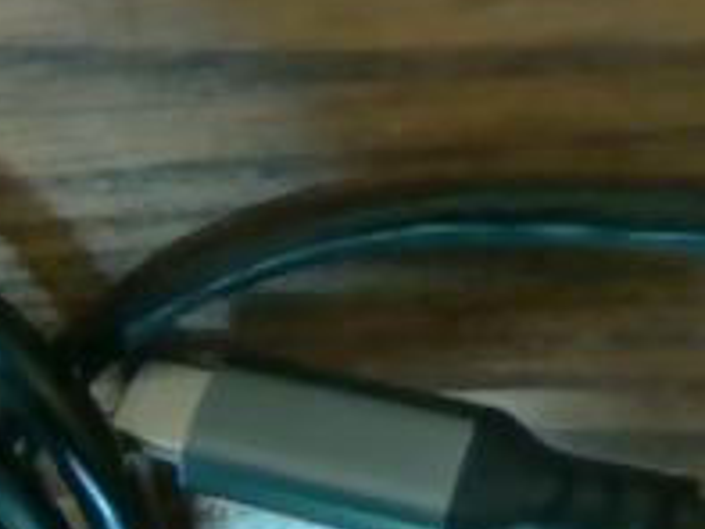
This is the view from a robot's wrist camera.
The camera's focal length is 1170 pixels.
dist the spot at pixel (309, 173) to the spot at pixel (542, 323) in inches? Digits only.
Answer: 0.8
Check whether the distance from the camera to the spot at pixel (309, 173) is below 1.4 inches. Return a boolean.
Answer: False
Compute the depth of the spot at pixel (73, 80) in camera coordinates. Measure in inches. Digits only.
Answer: 3.4
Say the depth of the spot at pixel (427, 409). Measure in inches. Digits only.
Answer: 3.4
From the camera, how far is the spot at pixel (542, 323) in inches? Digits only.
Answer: 3.4
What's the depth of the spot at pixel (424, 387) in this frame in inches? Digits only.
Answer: 3.5
